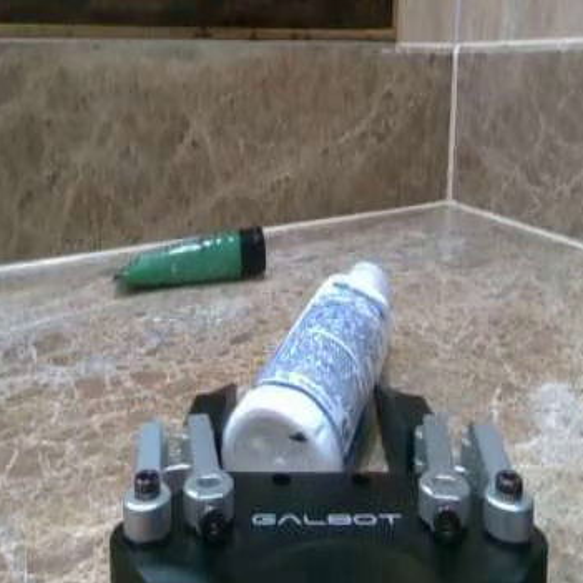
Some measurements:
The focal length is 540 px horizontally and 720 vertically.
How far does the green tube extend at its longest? 3.8 inches
